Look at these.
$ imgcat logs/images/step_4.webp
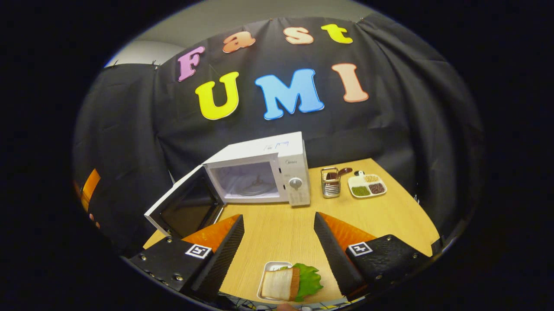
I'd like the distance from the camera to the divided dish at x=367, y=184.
485 mm
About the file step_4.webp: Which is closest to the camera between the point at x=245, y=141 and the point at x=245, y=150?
the point at x=245, y=150
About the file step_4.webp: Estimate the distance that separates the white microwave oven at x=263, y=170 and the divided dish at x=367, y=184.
451 mm
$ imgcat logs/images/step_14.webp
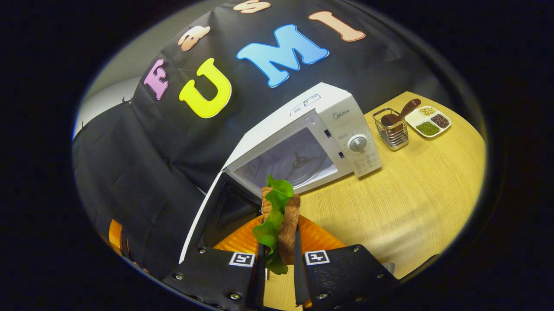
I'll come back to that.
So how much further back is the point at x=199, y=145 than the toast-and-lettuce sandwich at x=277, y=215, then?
617 mm
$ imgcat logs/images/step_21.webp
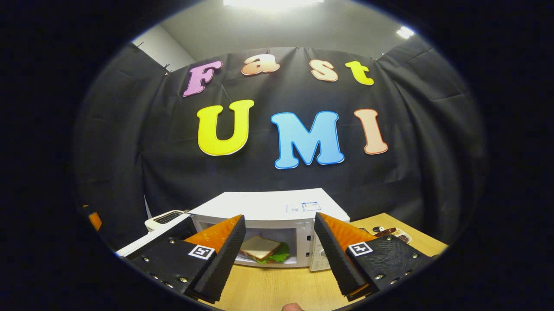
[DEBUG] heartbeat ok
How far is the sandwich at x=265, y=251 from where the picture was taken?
299 mm
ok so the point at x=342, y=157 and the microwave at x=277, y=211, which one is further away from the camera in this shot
the point at x=342, y=157
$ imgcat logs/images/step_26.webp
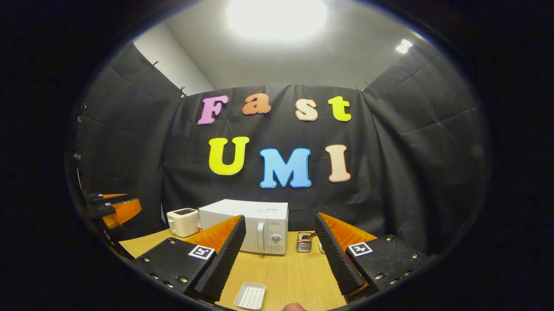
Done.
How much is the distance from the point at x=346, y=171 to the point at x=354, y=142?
266 mm
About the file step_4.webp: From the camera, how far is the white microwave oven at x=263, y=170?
588 mm
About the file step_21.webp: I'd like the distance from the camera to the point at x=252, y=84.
668 mm
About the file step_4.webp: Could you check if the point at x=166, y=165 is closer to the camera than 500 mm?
no
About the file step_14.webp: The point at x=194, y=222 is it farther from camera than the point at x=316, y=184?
no
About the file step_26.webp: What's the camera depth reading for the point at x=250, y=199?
873 mm
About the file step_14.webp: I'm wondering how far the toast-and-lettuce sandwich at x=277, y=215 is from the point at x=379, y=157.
357 mm
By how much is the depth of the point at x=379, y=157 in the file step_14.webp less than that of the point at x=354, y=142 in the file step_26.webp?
624 mm
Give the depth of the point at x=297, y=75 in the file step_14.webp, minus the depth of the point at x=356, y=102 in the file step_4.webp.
-168 mm
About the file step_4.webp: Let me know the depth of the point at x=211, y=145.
821 mm
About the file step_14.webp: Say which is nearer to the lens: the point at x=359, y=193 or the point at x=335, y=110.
the point at x=335, y=110
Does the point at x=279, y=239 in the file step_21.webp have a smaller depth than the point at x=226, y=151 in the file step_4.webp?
yes
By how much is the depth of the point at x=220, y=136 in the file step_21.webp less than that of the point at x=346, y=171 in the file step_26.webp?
262 mm
